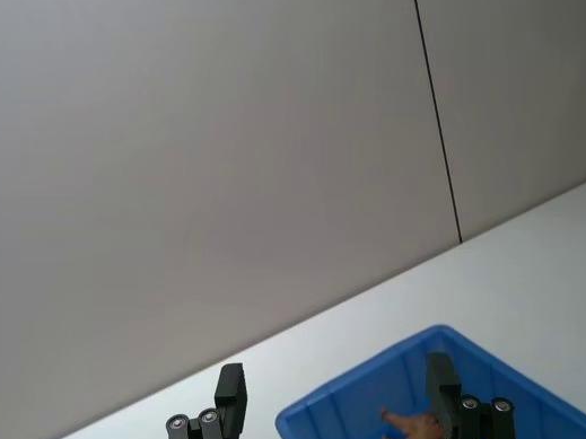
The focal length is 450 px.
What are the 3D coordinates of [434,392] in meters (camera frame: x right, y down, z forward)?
(0.051, 0.063, 0.158)

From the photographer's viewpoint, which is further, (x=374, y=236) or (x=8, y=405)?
(x=374, y=236)

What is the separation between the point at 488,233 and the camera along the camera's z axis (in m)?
0.68

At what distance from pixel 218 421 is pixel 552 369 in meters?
0.37

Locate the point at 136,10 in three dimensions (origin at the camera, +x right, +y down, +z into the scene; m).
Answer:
(-0.162, -0.215, 0.464)

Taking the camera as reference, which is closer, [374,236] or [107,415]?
[107,415]

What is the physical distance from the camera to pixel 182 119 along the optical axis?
501mm

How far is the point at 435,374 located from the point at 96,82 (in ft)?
1.45

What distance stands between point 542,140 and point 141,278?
24.62 inches

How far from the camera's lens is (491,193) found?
679mm

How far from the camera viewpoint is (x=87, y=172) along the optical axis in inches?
18.86

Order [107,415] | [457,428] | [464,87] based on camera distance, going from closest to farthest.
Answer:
[457,428] < [107,415] < [464,87]

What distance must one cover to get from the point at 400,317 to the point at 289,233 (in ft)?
0.57

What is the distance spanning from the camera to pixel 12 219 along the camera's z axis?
18.25 inches

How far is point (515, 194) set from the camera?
695 mm

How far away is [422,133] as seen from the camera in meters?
0.61

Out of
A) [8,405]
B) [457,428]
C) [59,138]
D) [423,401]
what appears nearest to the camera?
[457,428]

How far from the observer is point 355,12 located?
1.783 feet

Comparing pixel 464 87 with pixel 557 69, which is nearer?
pixel 464 87

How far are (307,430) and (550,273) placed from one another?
1.224ft

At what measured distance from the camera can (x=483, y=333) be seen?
1.561ft

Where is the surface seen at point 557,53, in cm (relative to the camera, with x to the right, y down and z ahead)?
(40.2, -25.3, 65.8)

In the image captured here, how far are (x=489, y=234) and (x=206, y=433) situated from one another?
62.5 centimetres
